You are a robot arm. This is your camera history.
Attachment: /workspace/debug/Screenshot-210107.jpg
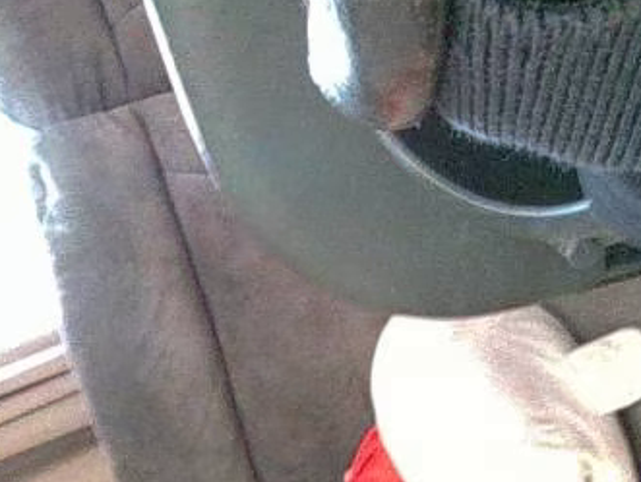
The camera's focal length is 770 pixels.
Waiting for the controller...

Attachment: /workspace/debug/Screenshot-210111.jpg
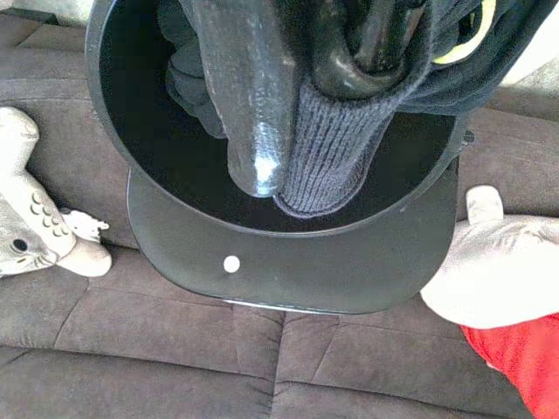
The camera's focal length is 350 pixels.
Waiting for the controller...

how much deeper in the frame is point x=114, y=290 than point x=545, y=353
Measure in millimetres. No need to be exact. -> 146mm
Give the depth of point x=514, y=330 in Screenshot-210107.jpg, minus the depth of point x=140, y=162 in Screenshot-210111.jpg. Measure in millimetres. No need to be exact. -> 320mm
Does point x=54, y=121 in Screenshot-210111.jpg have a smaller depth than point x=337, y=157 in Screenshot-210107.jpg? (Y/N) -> N
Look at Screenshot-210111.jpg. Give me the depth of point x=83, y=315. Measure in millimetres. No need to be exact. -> 856mm
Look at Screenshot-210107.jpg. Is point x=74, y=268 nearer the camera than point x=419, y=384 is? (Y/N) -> N
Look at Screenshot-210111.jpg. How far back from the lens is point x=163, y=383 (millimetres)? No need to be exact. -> 837mm
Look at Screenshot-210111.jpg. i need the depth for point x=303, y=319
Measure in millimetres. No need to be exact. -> 886mm
